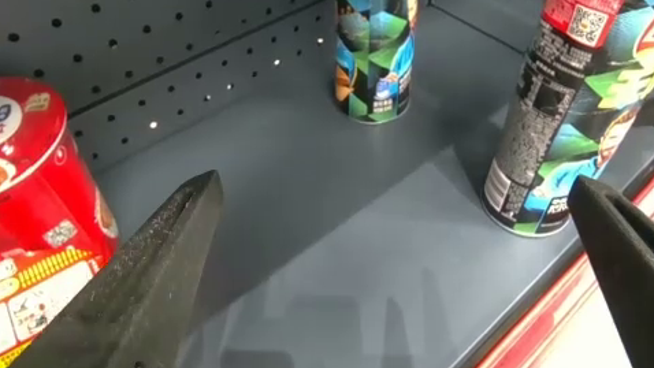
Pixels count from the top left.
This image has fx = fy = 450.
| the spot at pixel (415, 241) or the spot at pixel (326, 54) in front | the spot at pixel (415, 241) |
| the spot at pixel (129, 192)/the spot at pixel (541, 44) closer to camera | the spot at pixel (541, 44) |
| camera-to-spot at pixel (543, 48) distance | 22.4 centimetres |
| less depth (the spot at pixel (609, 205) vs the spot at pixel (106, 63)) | the spot at pixel (609, 205) |
